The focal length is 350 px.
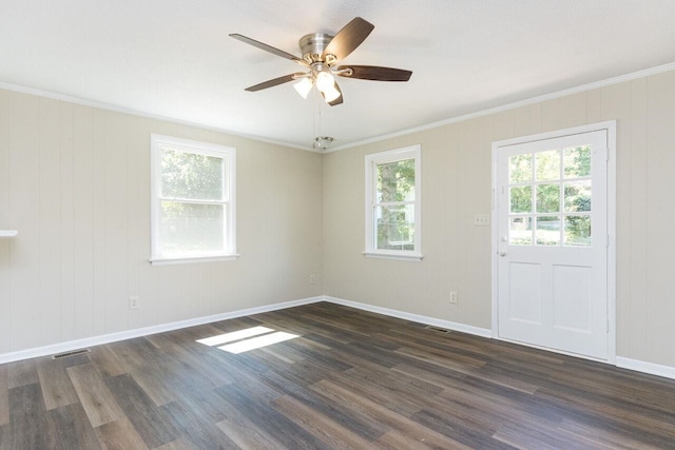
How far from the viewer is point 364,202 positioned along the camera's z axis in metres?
4.97

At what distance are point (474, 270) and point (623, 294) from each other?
1.28 meters

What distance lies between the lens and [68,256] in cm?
334

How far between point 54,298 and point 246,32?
3.00 meters

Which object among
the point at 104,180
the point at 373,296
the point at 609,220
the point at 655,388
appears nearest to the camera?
the point at 655,388

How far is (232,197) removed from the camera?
450 cm

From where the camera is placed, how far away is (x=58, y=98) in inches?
128

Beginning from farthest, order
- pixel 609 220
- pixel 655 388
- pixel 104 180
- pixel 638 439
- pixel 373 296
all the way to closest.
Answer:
1. pixel 373 296
2. pixel 104 180
3. pixel 609 220
4. pixel 655 388
5. pixel 638 439

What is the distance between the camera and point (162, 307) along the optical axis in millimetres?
3934

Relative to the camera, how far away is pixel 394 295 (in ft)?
15.0

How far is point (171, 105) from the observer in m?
3.54

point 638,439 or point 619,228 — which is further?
point 619,228

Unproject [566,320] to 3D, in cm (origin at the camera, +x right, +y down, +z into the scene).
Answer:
(210, 88, 320)

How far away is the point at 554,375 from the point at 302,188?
12.6ft

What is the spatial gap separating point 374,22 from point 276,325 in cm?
331

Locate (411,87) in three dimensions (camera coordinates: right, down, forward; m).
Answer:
(0.66, -1.21, 3.09)

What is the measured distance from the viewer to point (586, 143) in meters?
3.07

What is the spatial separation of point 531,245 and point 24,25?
14.0 feet

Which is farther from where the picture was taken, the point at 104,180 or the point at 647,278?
the point at 104,180

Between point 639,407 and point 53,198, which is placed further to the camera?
point 53,198

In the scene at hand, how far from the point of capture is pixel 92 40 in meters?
2.30

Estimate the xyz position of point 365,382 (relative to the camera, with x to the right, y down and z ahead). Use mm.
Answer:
(213, 1198, 2662)

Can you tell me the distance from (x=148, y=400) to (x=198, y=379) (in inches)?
15.1
